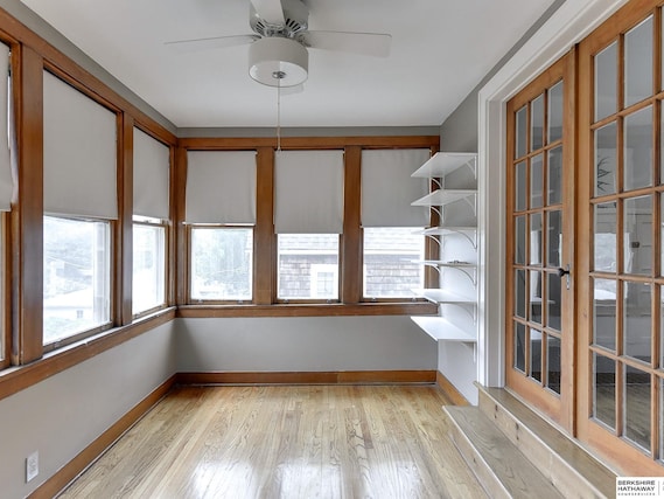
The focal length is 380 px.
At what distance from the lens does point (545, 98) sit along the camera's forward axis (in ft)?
7.05

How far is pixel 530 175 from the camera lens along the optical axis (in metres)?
2.31

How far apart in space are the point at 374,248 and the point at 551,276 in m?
1.93

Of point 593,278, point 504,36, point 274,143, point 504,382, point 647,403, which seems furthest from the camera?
point 274,143

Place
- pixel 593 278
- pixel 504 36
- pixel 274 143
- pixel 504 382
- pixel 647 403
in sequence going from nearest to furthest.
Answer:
pixel 647 403 < pixel 593 278 < pixel 504 36 < pixel 504 382 < pixel 274 143

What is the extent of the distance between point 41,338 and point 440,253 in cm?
319

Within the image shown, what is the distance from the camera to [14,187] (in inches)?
72.1

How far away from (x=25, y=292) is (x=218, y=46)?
1556 millimetres

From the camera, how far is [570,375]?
6.21 ft

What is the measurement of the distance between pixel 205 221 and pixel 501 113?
2734 mm

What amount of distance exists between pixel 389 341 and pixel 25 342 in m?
2.87

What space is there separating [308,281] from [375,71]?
2056 mm

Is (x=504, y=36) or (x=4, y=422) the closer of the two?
(x=4, y=422)

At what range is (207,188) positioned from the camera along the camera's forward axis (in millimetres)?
3748

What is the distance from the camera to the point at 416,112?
337 centimetres

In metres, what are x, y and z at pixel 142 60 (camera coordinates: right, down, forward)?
(-1.20, -1.20, 2.39)

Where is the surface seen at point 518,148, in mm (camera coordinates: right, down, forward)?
(1203, -648, 2455)

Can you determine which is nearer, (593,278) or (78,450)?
(593,278)

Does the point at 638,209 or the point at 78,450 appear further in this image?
the point at 78,450

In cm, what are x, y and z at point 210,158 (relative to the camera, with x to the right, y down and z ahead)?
(-122, -91, 377)

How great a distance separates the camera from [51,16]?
1929mm

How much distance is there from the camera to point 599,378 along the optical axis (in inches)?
68.9

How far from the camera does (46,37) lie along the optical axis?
1990 mm
